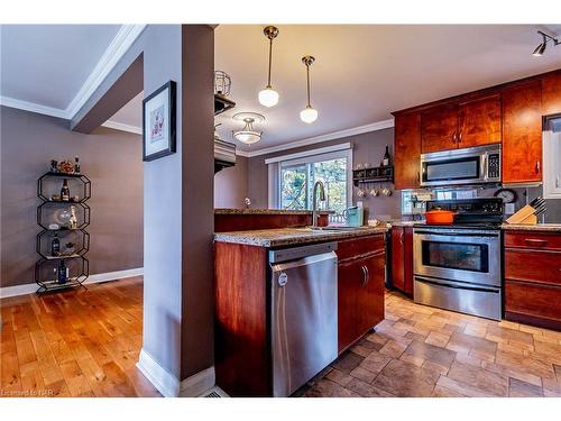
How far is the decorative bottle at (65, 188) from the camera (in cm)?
358.8
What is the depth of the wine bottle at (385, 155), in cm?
400.8
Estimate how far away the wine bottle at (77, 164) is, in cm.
370.1
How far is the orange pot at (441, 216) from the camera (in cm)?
304.9
